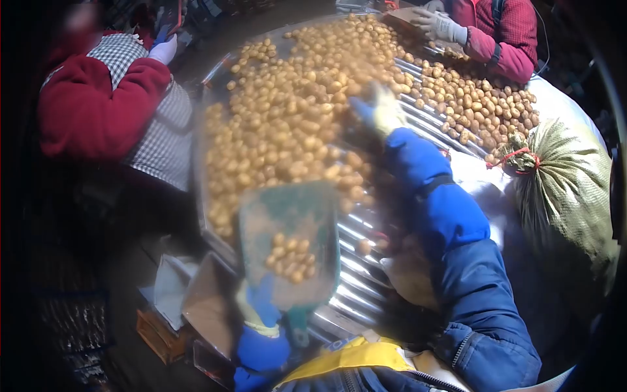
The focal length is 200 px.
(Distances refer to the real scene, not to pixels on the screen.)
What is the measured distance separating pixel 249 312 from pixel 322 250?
0.612ft

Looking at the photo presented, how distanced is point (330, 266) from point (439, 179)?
0.245 metres

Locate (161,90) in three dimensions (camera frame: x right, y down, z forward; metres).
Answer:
(-0.373, -0.245, 0.309)

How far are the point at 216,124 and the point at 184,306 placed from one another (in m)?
0.555

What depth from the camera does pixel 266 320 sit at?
0.306 meters

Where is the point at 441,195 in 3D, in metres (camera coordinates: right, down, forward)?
(0.174, 0.001, 0.254)

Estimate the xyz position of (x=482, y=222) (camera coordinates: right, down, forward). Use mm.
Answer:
(224, 38, 211)

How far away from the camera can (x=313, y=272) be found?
1.239ft

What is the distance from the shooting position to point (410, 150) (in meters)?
0.306

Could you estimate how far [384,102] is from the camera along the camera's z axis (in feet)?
1.262

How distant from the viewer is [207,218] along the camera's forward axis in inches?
17.80

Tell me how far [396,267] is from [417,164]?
0.660 ft

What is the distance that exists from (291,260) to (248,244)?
3.66 inches

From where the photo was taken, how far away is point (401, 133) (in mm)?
334

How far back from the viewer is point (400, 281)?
35.2 centimetres

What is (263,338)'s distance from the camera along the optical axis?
0.951 ft

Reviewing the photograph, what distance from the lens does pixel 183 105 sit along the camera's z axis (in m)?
0.483
